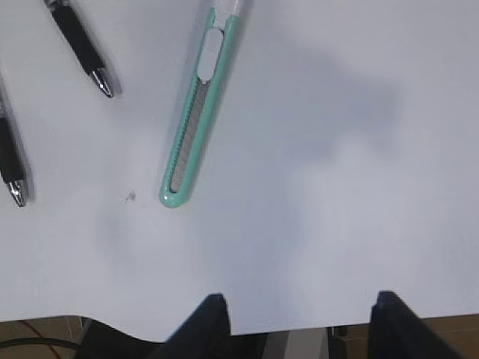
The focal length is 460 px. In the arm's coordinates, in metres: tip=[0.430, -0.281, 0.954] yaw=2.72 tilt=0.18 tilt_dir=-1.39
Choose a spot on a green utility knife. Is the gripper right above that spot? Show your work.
Green utility knife: at (196, 120)
Spot straight below the gripper: (320, 175)
Gap right in the picture ≈ -0.072 m
Gap up in the picture ≈ 0.033 m
Picture right, in the arm's axes = (cos(yaw), sin(yaw)) = (cos(2.72), sin(2.72)) = (-0.912, 0.409)
Picture up, in the arm's axes = (-sin(yaw), cos(yaw)) = (-0.409, -0.912)
Move = gap right × picture right + gap up × picture up = -0.072 × (-0.912, 0.409) + 0.033 × (-0.409, -0.912) = (0.052, -0.060) m
Goal = tip + move = (0.430, -0.281) + (0.052, -0.060) = (0.482, -0.341) m
Length of the move = √(0.052² + (-0.060)²) = 0.079 m
Lined up (within 0.02 m)? 0.079 ≥ 0.02, so no
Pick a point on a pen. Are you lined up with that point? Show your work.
Pen: at (68, 23)
Spot straight below the gripper: (320, 175)
Gap right in the picture ≈ -0.142 m
Gap up in the picture ≈ 0.085 m
Picture right, in the arm's axes = (cos(yaw), sin(yaw)) = (cos(2.72), sin(2.72)) = (-0.912, 0.409)
Picture up, in the arm's axes = (-sin(yaw), cos(yaw)) = (-0.409, -0.912)
Move = gap right × picture right + gap up × picture up = -0.142 × (-0.912, 0.409) + 0.085 × (-0.409, -0.912) = (0.095, -0.136) m
Goal = tip + move = (0.430, -0.281) + (0.095, -0.136) = (0.525, -0.417) m
Length of the move = √(0.095² + (-0.136)²) = 0.166 m
Lined up (within 0.02 m)? 0.166 ≥ 0.02, so no
